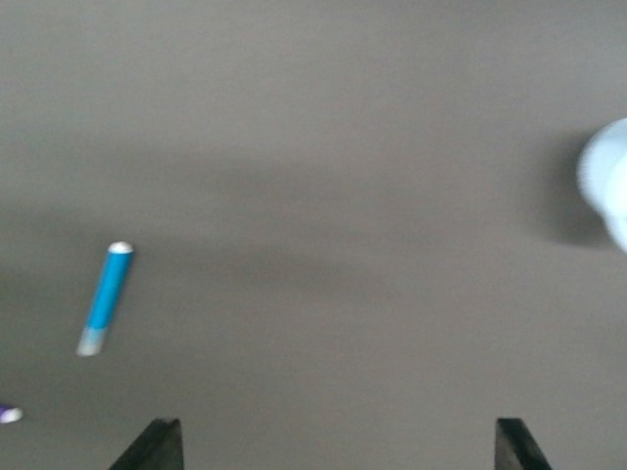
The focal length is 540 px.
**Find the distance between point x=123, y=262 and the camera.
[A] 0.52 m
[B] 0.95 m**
[A] 0.52 m

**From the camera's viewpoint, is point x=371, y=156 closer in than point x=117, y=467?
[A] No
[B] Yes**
[A] No

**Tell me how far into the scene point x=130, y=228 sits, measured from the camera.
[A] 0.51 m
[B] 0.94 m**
[A] 0.51 m

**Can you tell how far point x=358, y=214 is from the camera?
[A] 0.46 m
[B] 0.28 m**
[A] 0.46 m

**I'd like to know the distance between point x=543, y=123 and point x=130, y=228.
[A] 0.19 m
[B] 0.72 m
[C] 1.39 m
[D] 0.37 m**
[D] 0.37 m

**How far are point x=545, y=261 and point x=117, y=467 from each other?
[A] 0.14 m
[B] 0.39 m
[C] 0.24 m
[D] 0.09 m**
[B] 0.39 m

